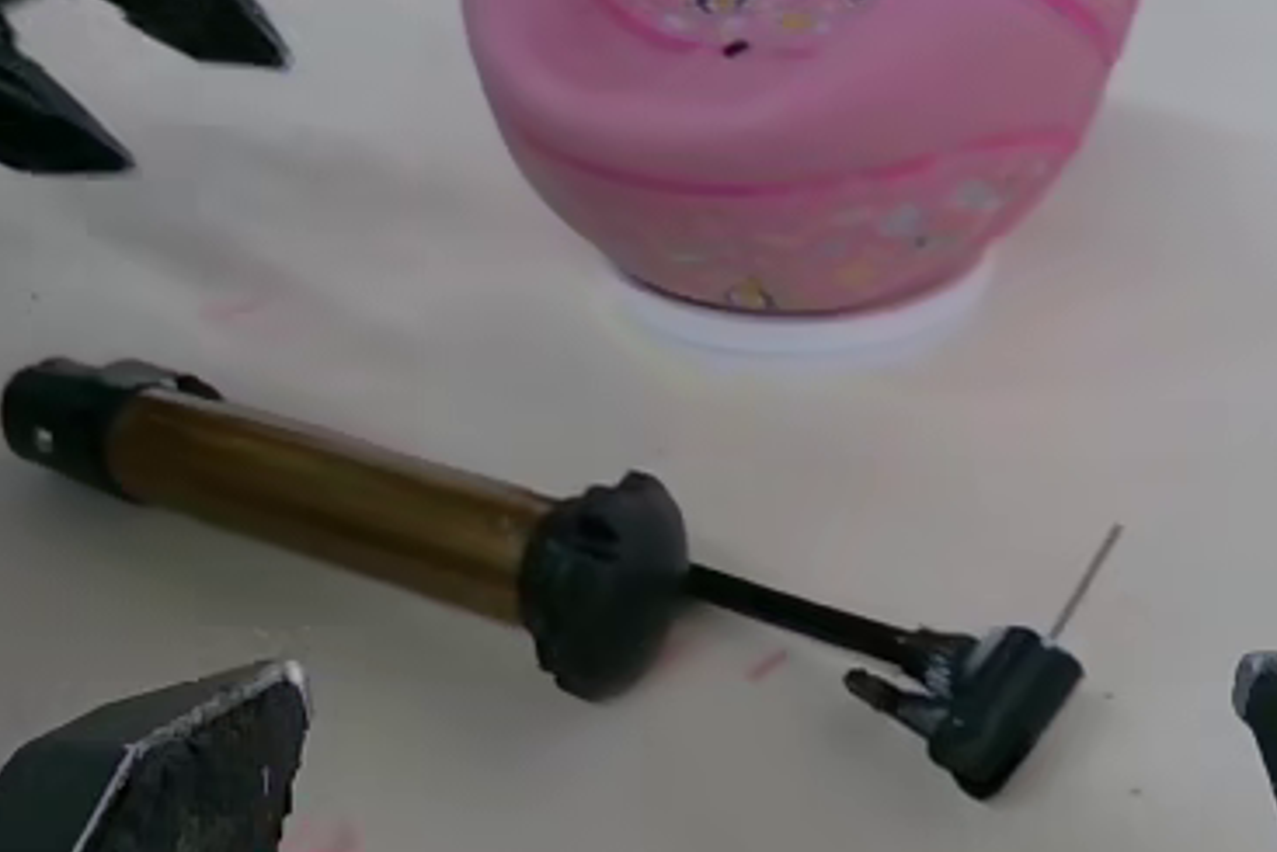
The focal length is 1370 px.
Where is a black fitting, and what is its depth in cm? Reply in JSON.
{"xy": [610, 554], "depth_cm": 25.2}
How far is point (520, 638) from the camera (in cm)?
28.8
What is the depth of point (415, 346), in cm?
38.1
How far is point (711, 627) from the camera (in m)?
0.28
